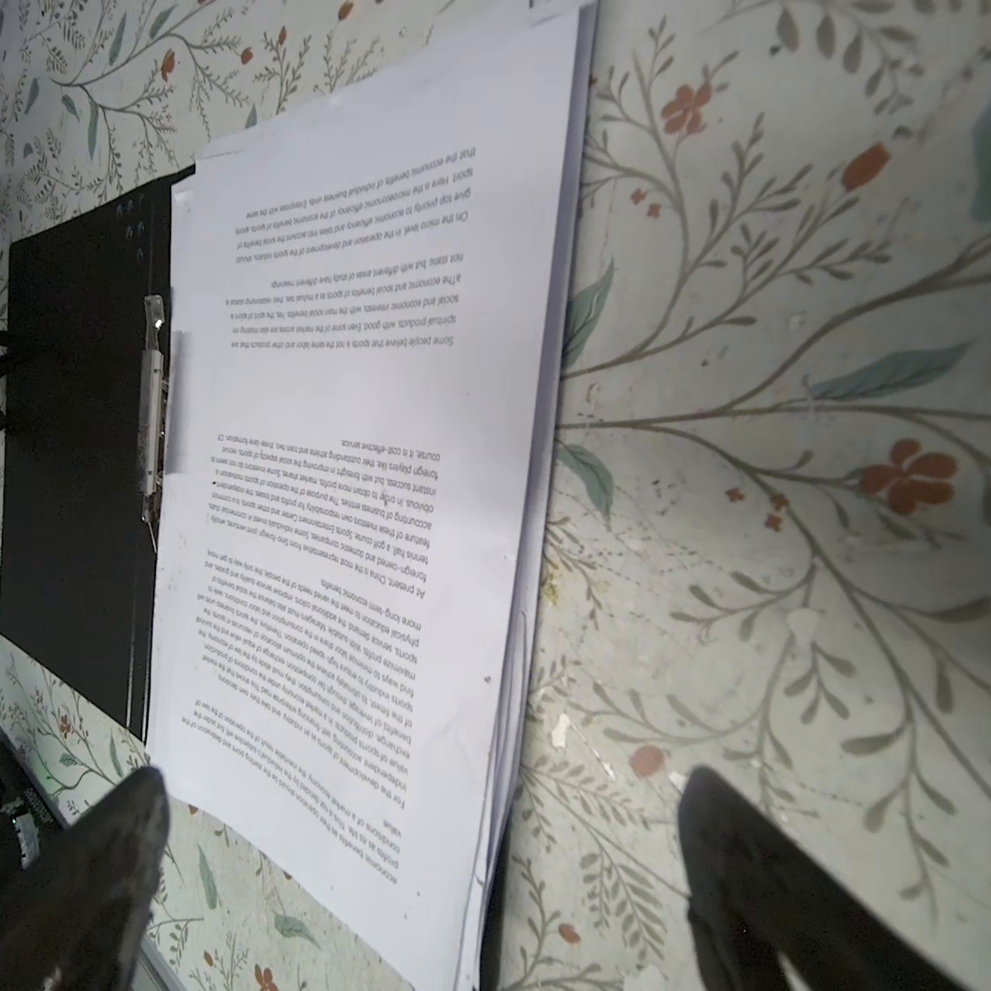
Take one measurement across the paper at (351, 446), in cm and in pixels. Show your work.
Actual size ≈ 31.6 cm
Edge pixels: (310, 890), (386, 72)
Size in the image = sqrt((386 - 310)^2 + (890 - 72)^2) = 822 px
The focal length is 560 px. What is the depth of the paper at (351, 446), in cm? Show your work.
Distance = focal length * actual size / size in the image = 560 * 31.6 / 822 = 21.5 cm
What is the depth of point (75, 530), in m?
0.385
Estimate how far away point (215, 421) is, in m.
0.284
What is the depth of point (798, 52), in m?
0.138
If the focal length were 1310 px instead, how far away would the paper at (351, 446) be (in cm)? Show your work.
Distance = focal length * actual size / size in the image = 1310 * 31.6 / 822 = 50.4 cm
